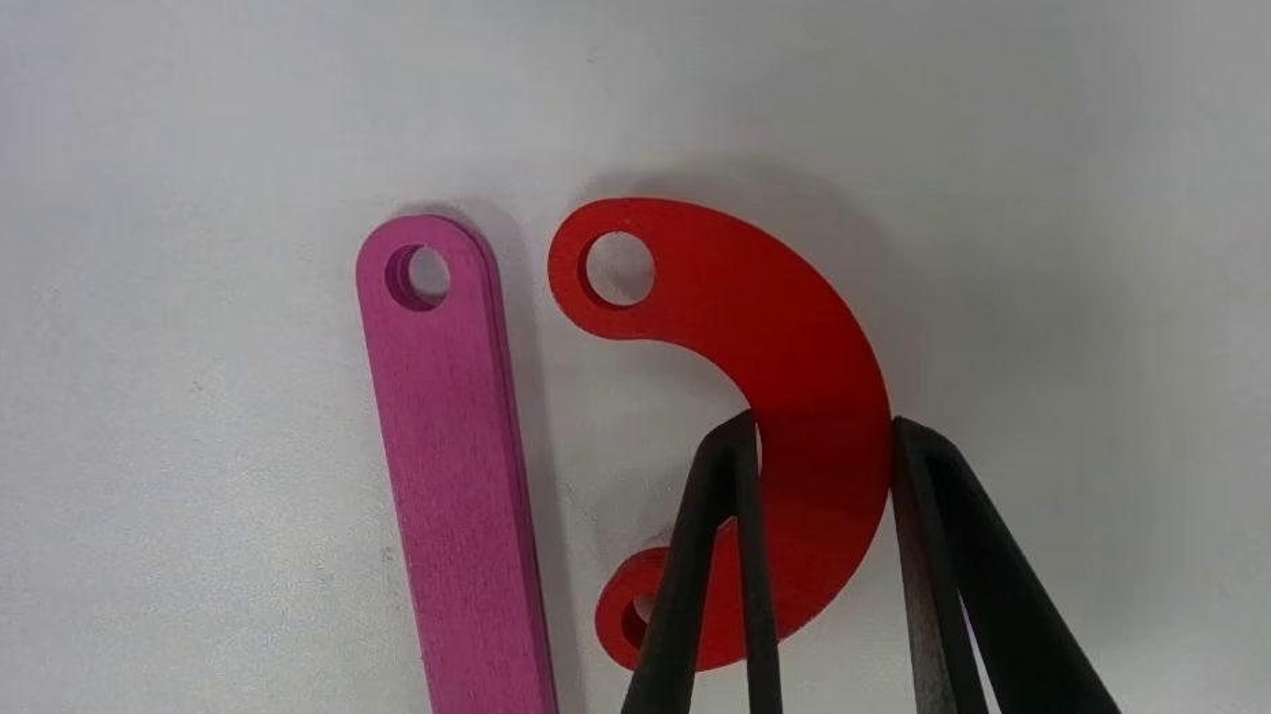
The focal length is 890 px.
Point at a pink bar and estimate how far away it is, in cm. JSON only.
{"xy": [459, 547], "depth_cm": 13.3}
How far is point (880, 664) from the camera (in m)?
0.14
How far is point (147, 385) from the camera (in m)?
0.14
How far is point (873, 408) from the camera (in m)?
0.12
